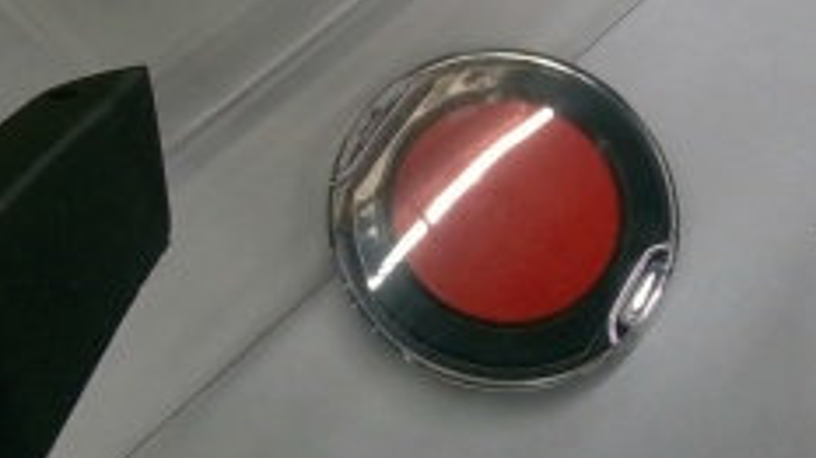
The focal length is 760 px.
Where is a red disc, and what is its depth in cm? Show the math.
Position in the image: (502, 180)
Endpoints: (425, 131), (586, 291)
Size in the image = sqrt((586 - 425)^2 + (291 - 131)^2) = 227 px
True size ≈ 4.0 cm
Depth = focal length * true size / size in the image = 760 * 4.0 / 227 = 13.4 cm
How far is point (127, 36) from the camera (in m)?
0.147
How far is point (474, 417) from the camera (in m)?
0.129
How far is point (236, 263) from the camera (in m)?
0.135
